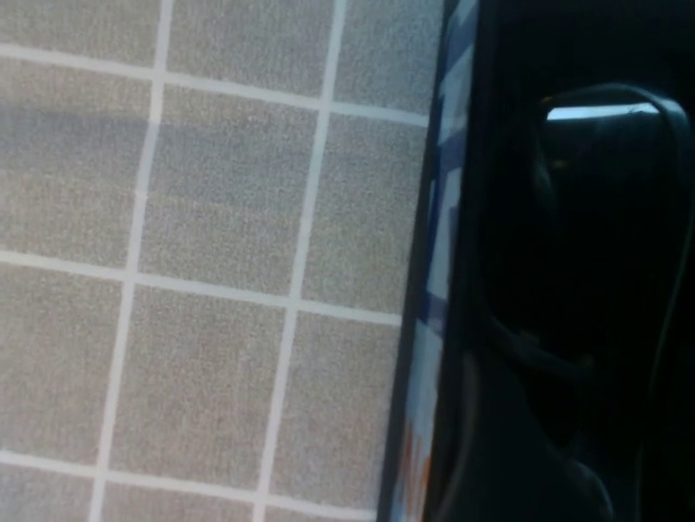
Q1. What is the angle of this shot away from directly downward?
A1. ~3°

